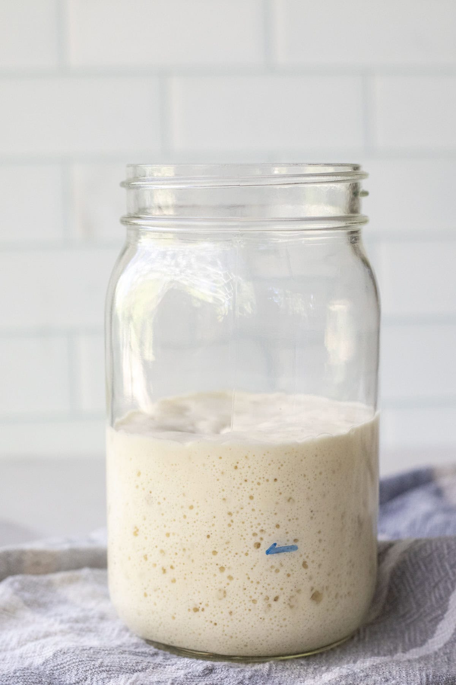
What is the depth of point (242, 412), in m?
0.67
